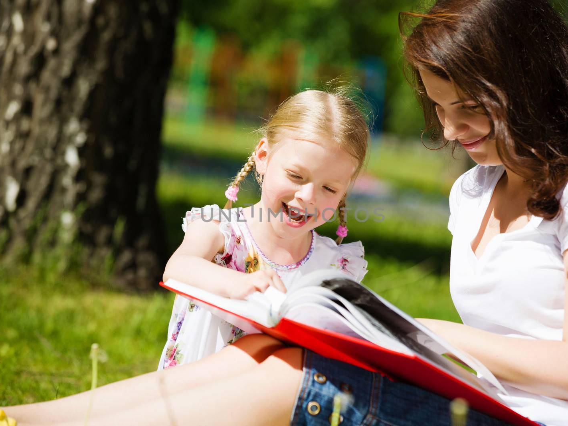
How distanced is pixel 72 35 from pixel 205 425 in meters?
2.96

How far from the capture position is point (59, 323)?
3425 mm

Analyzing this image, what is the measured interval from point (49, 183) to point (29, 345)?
1.14m

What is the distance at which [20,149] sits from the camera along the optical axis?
406cm

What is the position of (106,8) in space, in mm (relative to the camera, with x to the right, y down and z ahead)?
(-957, -1103, 3971)

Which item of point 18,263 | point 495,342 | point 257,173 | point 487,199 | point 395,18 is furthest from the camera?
point 395,18

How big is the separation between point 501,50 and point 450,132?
0.81 feet

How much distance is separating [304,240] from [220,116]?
16.6 meters

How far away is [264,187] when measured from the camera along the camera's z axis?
223cm

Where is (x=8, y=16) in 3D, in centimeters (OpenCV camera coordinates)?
(-155, -110, 414)

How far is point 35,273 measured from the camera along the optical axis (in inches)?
154

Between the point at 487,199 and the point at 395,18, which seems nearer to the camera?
the point at 487,199

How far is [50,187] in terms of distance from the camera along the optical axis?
4.00 m

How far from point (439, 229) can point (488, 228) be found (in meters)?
6.37

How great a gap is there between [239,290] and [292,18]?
82.2ft

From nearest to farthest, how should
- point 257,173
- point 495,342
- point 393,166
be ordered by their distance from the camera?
point 495,342 < point 257,173 < point 393,166

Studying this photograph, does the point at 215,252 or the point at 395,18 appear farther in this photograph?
the point at 395,18

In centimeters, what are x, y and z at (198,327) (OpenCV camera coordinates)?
(-24, 32, 205)

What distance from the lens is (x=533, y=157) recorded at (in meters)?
1.78

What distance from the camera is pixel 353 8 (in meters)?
26.5

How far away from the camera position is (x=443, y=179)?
1590cm

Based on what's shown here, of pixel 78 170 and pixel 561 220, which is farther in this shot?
pixel 78 170

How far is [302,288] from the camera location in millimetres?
1513
